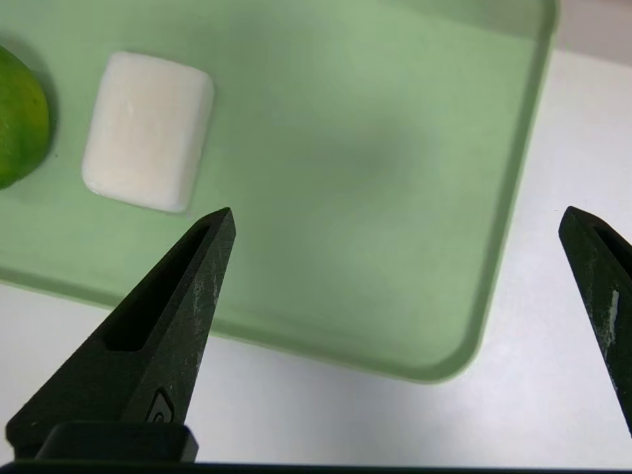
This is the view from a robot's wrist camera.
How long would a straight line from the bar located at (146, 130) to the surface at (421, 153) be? 0.165 meters
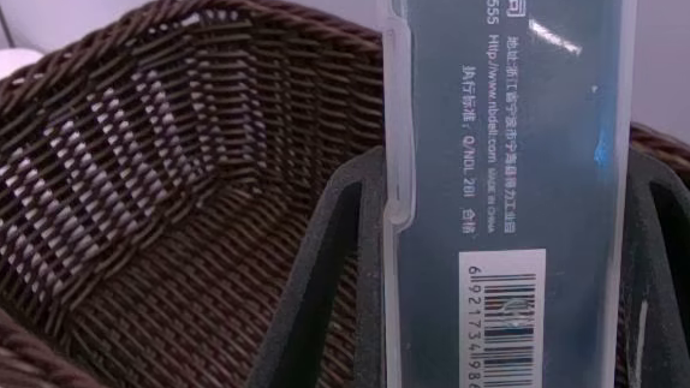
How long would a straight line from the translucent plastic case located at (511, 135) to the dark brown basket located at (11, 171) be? 0.286 meters
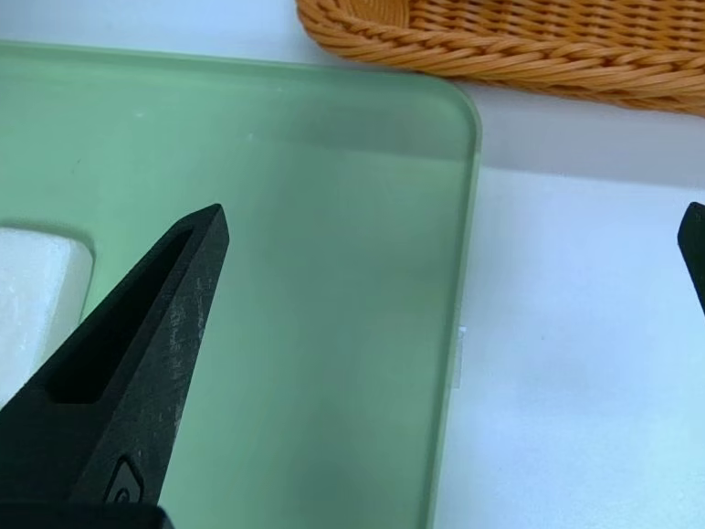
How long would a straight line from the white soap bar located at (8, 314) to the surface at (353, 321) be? 0.169 meters
